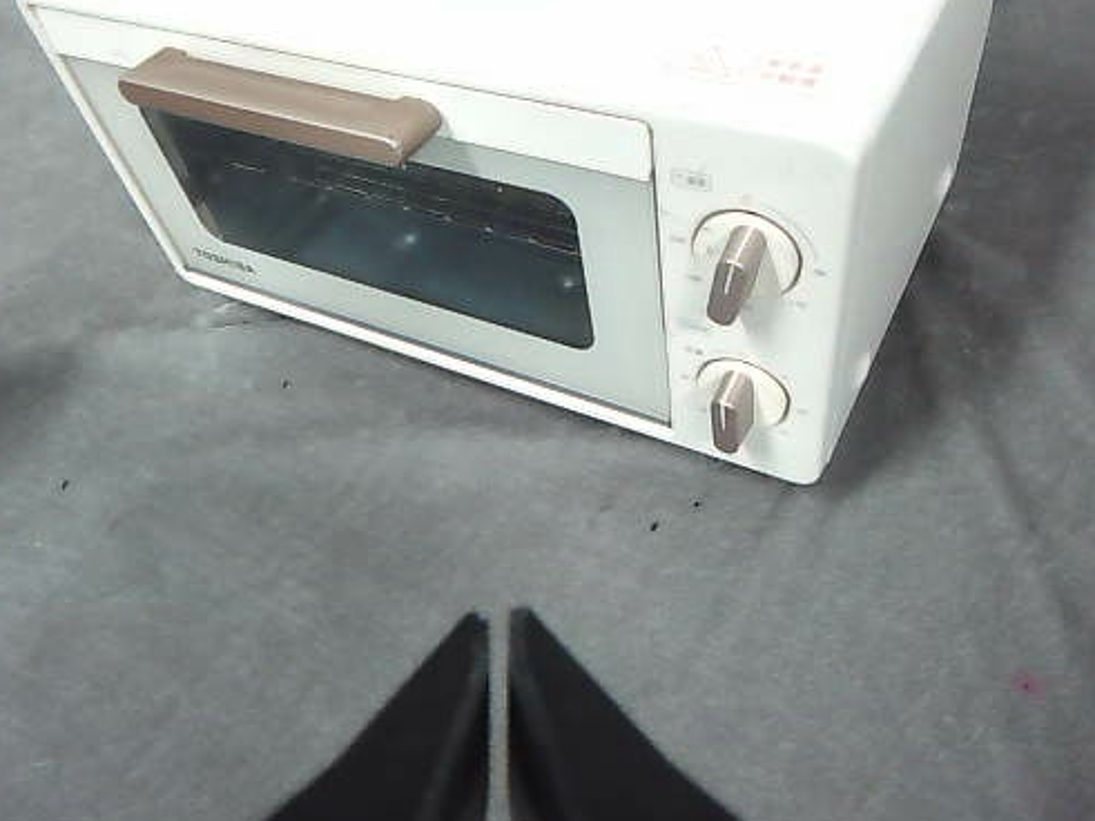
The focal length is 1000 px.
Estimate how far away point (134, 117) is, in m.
0.479
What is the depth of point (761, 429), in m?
0.402
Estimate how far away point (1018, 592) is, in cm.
40.4
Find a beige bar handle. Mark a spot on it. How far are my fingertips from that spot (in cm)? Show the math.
Where the fingertips would meet: at (501, 644), depth ≈ 12.3 cm
Beige bar handle: at (324, 117), depth ≈ 36.1 cm
Ahead = object depth - fingertip depth = 36.1 - 12.3 = 23.8 cm
Right of the fingertips ≈ -6.1 cm
Down from the fingertips ≈ -13.2 cm
Total distance = sqrt(ahead^2 + right^2 + down^2) = sqrt(23.8^2 + (-6.1)^2 + (-13.2)^2) = 27.9 cm
